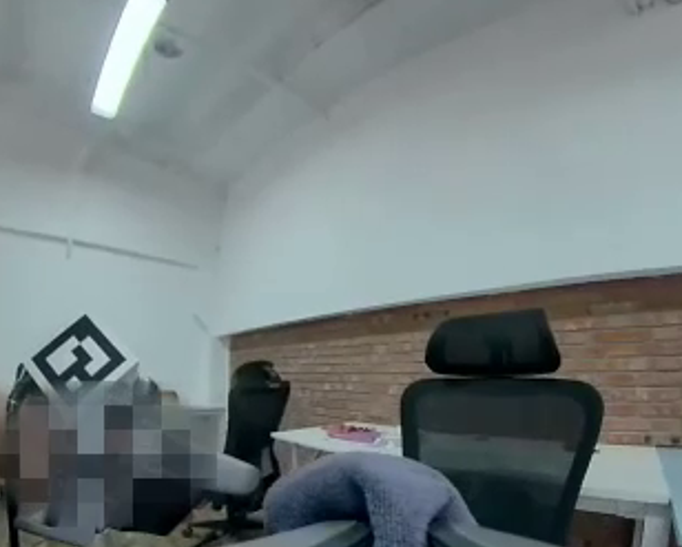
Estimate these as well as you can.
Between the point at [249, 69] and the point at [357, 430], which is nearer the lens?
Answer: the point at [357, 430]
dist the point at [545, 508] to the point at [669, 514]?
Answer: approximately 0.32 metres
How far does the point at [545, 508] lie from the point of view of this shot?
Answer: approximately 0.47 metres
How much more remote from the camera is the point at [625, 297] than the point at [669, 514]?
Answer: approximately 0.64 metres
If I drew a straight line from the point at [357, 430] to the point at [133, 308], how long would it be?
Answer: approximately 2.52 metres
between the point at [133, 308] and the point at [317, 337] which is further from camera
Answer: the point at [133, 308]
